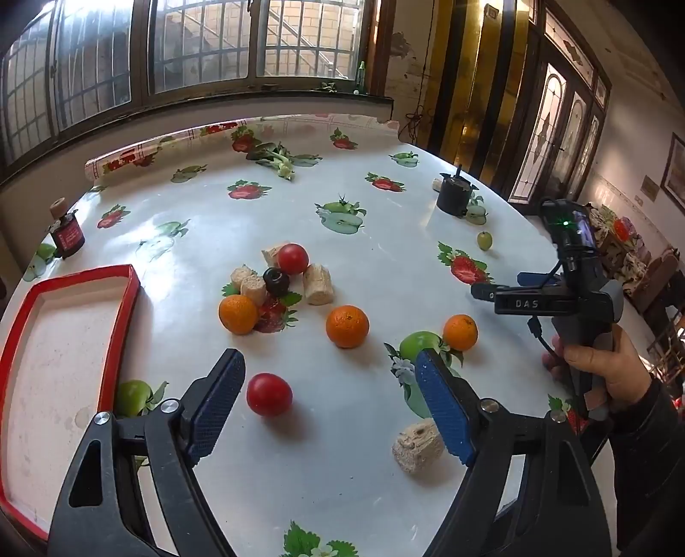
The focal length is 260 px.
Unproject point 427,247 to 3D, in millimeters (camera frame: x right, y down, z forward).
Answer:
(144, -49, 366)

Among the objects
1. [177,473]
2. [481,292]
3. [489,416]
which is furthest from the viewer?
[481,292]

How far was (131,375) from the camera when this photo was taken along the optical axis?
191mm

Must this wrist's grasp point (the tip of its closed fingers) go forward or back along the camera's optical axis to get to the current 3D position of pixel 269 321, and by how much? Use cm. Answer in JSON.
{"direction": "forward", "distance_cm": 12.8}

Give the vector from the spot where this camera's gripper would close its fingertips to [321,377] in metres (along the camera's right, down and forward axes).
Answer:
(-0.006, 0.049, 0.088)

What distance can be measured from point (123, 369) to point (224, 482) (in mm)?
149

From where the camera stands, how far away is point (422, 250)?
0.360 metres

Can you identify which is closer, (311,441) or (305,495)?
(305,495)

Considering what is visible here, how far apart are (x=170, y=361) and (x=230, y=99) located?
159.5cm

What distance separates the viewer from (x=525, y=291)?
0.194 meters

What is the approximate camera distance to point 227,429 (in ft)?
0.579

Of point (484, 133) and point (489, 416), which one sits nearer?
point (489, 416)

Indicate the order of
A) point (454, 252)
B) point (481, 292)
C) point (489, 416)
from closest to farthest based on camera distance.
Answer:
point (489, 416) → point (481, 292) → point (454, 252)

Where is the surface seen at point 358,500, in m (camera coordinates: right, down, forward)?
(0.020, 0.154, 0.137)

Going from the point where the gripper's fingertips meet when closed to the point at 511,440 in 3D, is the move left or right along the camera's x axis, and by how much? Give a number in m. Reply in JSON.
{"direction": "right", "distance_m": 0.054}

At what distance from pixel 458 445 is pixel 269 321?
0.217m

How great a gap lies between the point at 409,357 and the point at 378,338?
1.42 inches

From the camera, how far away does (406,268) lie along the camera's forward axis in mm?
332

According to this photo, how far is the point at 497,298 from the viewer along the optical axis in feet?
0.715

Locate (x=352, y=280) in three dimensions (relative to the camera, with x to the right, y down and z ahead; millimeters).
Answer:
(27, 0, 309)

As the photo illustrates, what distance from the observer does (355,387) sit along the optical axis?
0.691ft

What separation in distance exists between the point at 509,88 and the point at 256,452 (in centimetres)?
238.9

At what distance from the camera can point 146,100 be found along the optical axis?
44.04 inches

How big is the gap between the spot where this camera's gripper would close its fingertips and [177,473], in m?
0.095

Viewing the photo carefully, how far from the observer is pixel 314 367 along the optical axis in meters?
0.225

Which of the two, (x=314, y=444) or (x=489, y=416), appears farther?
(x=314, y=444)
